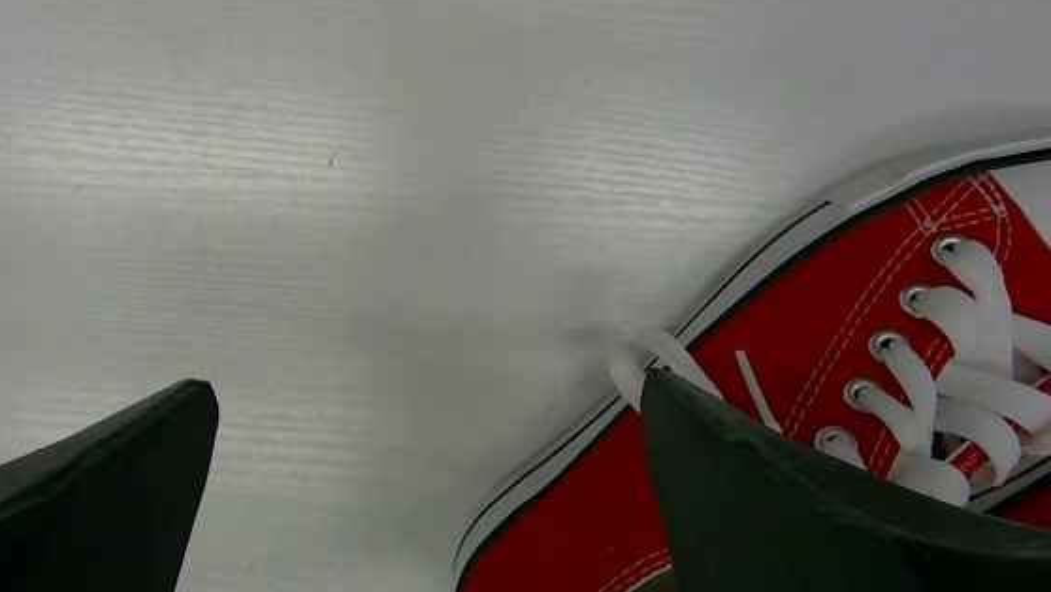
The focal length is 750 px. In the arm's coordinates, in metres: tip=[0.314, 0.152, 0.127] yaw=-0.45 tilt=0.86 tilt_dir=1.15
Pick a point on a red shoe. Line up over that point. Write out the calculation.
Red shoe: at (869, 328)
Going straight down, the gripper lands at: (447, 347)
Offset right in the image ≈ 0.117 m
Offset up in the image ≈ 0.008 m
Image right, in the arm's axes = (cos(yaw), sin(yaw)) = (cos(-0.45), sin(-0.45)) = (0.900, -0.435)
Image up, in the arm's axes = (-sin(yaw), cos(yaw)) = (0.435, 0.900)
Move = offset right * image right + offset up * image up = 0.117 * (0.900, -0.435) + 0.008 * (0.435, 0.900) = (0.109, -0.044) m
Target = tip + move = (0.314, 0.152) + (0.109, -0.044) = (0.423, 0.108) m
Distance to move = sqrt(0.109^2 + (-0.044)^2) = 0.118 m
Lined up before moving (within 0.02 m)? 0.118 >= 0.02, so no
